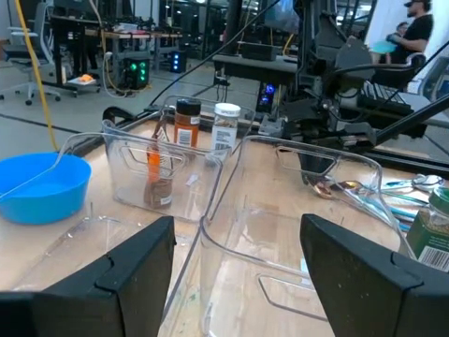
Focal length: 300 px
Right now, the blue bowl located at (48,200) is 0.297 metres from the gripper tips.
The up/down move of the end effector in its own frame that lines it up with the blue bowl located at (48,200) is 0.091 metres down.
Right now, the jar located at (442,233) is 0.300 metres from the gripper tips.
